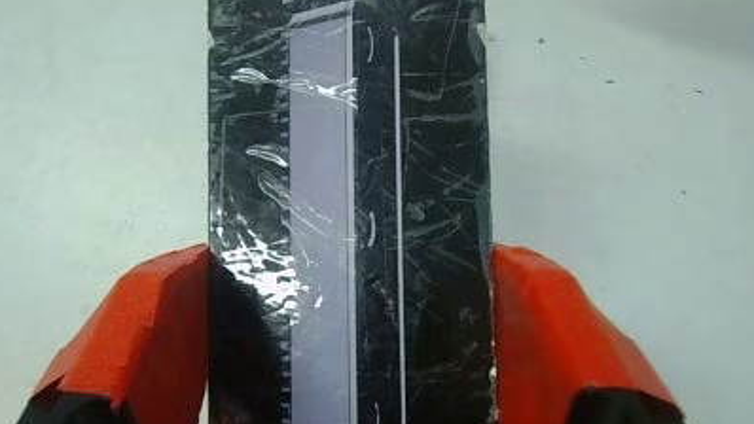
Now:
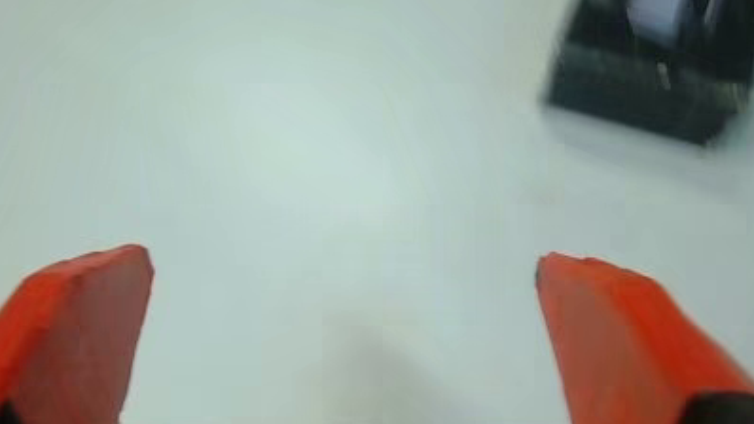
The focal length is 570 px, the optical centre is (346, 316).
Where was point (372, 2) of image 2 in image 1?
[97, 178]
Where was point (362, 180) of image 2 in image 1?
hidden
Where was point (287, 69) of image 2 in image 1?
[8, 267]
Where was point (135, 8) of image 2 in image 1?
out of view
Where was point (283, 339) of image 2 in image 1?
out of view
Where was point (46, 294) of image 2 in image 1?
on the gripper
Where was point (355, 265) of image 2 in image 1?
out of view
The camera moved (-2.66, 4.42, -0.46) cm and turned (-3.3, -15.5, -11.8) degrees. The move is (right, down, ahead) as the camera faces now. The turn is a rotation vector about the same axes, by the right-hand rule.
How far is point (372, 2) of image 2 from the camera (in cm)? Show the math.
Same point in image 1: (97, 178)
Lens distortion: small
With the camera's turn undone = (97, 178) rotated by (3.3, 15.5, 11.8) degrees = (295, 123)
Disparity in y = 123 - 2 = 121 px
Pixels from centre = 123 - 316 = -193 px
Depth = (focal length * move down - pixels from centre * move ahead) / disparity = (570 * 4.42 - (-193) * (-0.46)) / 121 = (2519.4 - 88.78) / 121 = 2430.62 / 121 = 20.1 cm
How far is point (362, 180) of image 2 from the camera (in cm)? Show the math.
Same point in image 1: hidden, so can't triangulate
Depth by eye: about 18.3 cm
